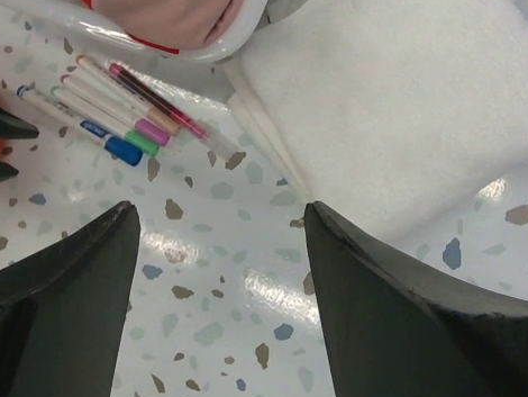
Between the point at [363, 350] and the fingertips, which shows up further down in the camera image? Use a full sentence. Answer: The point at [363, 350] is further down in the camera image.
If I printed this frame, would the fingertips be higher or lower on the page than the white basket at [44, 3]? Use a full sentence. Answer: In the frame, the fingertips appear lower than the white basket at [44, 3].
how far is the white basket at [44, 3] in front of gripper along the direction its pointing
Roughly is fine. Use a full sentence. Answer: The approach-axis offset between the TCP and the white basket at [44, 3] is 19 centimetres.
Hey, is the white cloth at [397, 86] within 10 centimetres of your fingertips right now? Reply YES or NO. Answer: NO
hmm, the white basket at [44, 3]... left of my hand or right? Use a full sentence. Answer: The side of the gripper that the white basket at [44, 3] is on is the left.
